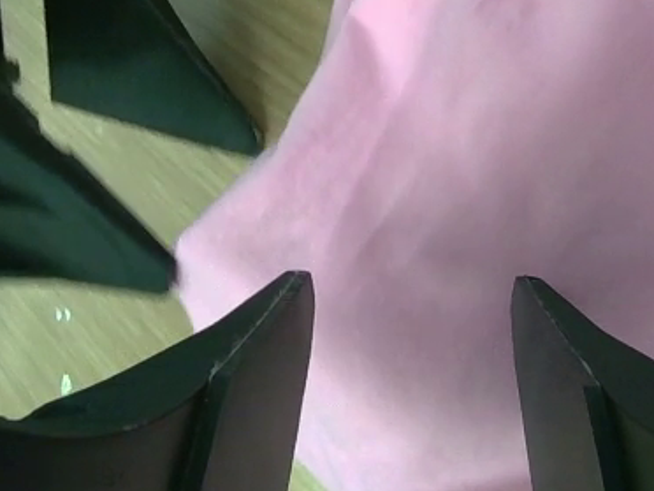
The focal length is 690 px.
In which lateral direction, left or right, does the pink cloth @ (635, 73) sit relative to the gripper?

Right

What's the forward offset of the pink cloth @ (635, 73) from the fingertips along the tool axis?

Approx. 21 mm

